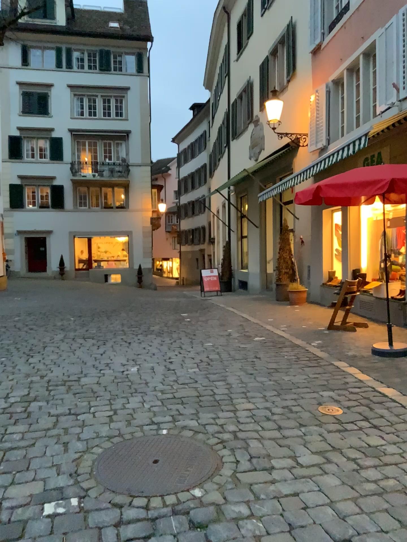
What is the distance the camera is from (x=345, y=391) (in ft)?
12.9

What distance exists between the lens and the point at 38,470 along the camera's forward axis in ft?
8.52

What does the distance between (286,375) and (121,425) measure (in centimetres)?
188

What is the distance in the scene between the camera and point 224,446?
2.86 meters

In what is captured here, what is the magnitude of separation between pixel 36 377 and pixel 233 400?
196cm

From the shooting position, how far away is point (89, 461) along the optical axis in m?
2.69

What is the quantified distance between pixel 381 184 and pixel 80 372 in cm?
354

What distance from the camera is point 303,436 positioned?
3.04 metres

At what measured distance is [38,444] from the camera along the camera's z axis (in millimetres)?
2910

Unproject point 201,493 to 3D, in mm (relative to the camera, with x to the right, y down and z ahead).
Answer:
(-6, 1187, 2342)

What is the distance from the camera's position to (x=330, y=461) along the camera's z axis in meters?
2.70

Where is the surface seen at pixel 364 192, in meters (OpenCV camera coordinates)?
(1.68, -0.75, 4.68)

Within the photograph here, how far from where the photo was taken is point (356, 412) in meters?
3.46

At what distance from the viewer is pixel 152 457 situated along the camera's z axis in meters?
2.72

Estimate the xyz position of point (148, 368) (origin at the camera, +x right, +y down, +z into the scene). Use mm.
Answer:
(-563, 1075, 4684)

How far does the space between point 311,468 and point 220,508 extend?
680 mm
